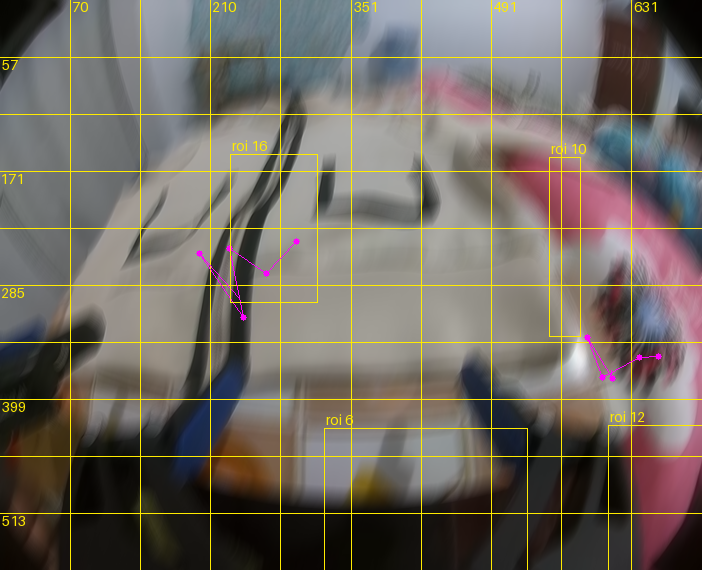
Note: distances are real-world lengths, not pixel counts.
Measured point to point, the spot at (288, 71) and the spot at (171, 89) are 0.866 metres apart.
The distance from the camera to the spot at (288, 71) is 1.469 metres.
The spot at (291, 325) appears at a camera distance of 0.171 metres.
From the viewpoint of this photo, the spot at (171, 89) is 1.166 metres away.
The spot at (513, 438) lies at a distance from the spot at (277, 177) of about 0.328 metres.
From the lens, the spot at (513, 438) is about 0.061 metres away.
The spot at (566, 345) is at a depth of 0.124 metres.
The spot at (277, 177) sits 0.300 metres from the camera.
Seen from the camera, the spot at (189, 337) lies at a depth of 0.165 metres.
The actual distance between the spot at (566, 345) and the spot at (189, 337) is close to 0.248 metres.
